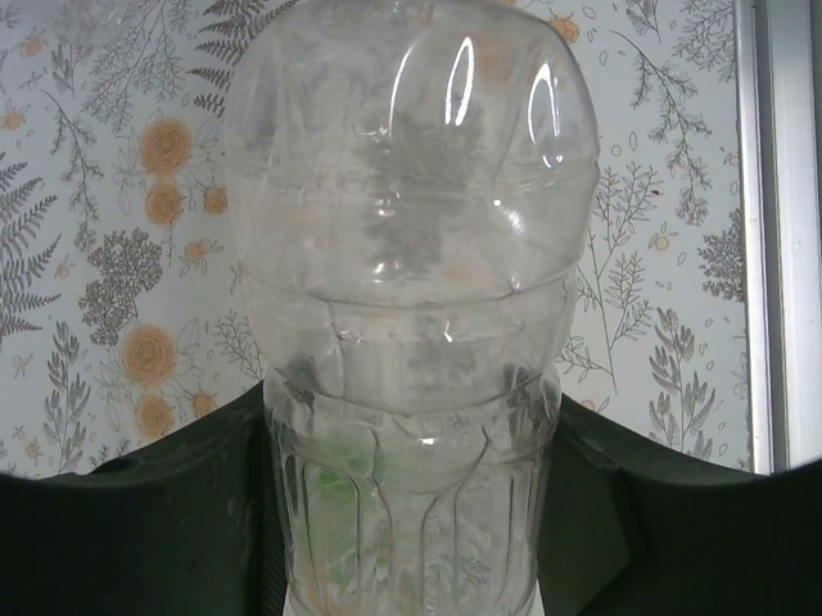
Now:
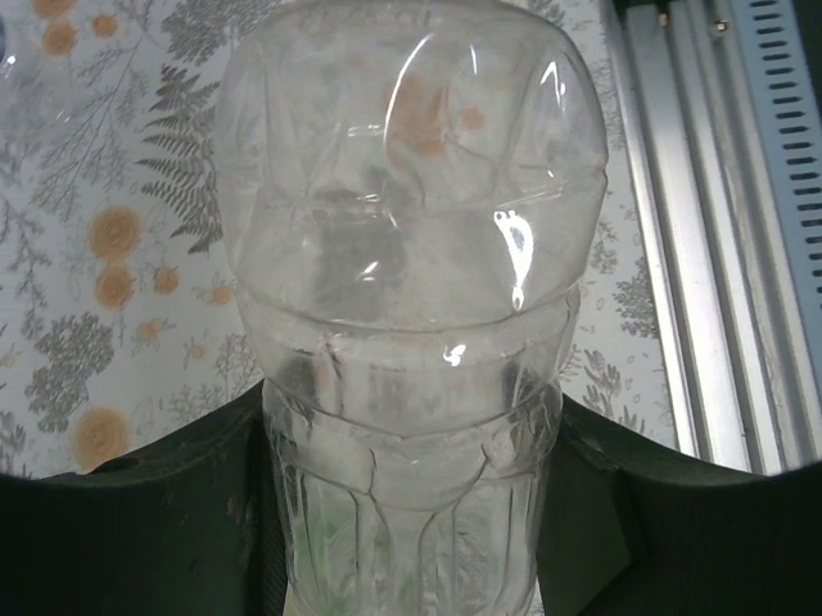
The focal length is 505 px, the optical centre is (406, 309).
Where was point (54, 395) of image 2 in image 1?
[105, 309]
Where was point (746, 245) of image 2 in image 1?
out of view
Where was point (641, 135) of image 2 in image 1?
[756, 65]
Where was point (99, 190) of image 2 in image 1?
[151, 100]
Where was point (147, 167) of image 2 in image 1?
[199, 77]
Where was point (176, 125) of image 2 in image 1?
[231, 31]
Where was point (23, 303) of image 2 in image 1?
[77, 214]
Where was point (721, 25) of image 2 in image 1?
out of view
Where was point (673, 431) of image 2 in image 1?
[747, 404]
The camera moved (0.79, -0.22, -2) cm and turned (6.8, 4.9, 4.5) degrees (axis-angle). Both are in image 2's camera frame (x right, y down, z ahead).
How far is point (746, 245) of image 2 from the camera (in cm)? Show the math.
In image 1: out of view, so can't triangulate
Depth ≈ 32.8 cm
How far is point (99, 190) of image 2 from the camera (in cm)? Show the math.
In image 1: (151, 100)
Lens distortion: small
With the camera's turn undone = (151, 100) rotated by (-6.8, -4.9, -4.5) degrees = (92, 181)
Parallax in y = 181 − 190 = -9 px, too small to triangulate
Depth ≈ 37.4 cm
